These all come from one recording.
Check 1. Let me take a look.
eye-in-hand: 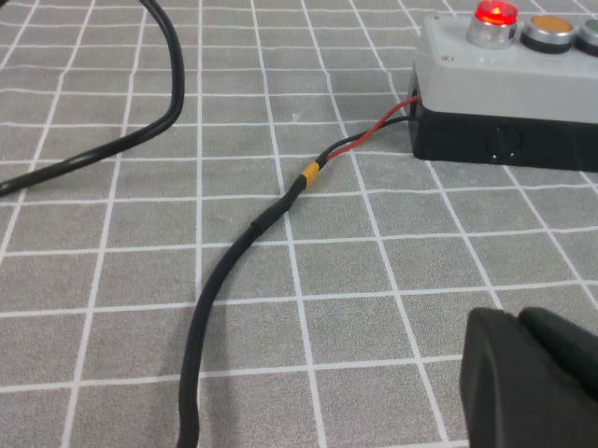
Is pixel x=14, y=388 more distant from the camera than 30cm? No
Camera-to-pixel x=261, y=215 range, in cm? 31.2cm
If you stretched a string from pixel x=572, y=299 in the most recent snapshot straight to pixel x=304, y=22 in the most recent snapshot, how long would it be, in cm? 34.4cm
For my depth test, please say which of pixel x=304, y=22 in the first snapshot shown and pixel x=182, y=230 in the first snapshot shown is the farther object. Pixel x=304, y=22 in the first snapshot shown
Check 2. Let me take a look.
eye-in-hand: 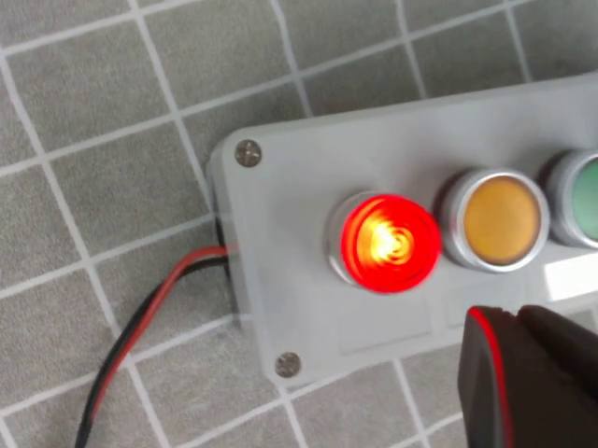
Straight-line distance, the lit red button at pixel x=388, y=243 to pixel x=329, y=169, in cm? 2.6cm
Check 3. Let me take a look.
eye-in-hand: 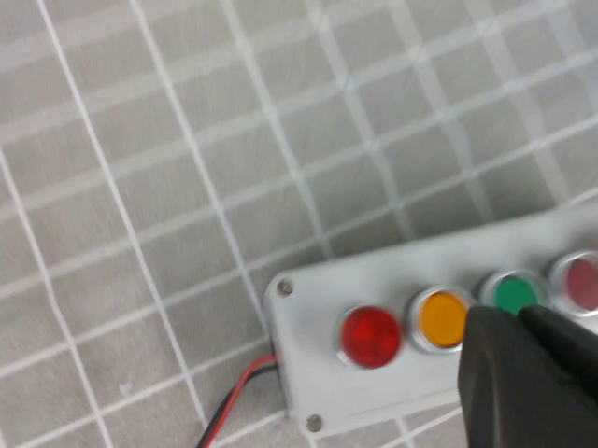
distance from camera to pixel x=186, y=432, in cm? 29.3cm
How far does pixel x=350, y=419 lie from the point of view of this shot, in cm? 23.9cm
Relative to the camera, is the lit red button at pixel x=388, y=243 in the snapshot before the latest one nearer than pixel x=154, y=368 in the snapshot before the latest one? Yes
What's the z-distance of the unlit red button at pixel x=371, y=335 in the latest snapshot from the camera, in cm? 22.5cm
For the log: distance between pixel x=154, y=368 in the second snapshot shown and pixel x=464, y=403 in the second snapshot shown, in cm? 12.4cm
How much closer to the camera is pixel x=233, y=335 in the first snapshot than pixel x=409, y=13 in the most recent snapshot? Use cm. 8.0cm
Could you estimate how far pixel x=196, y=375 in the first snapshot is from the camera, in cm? 23.6cm
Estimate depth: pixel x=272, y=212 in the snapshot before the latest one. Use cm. 14.4cm
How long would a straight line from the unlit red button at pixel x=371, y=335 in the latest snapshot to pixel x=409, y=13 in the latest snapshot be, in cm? 20.9cm
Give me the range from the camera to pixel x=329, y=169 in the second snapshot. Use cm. 14.7cm
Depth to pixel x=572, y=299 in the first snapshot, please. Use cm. 28.4cm
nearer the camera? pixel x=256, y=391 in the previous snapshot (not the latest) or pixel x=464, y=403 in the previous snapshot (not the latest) Pixel x=464, y=403 in the previous snapshot (not the latest)
